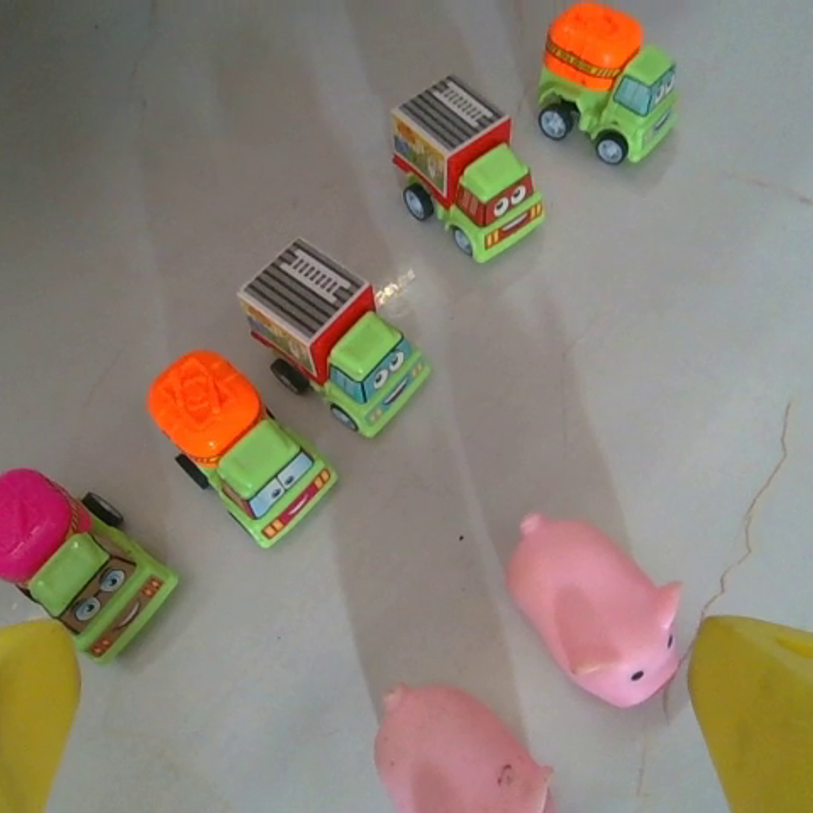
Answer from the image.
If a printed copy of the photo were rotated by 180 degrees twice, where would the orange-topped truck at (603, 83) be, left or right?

right

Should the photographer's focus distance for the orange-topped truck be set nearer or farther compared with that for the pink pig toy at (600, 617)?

farther

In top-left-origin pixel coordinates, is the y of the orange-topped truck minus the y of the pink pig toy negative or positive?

negative

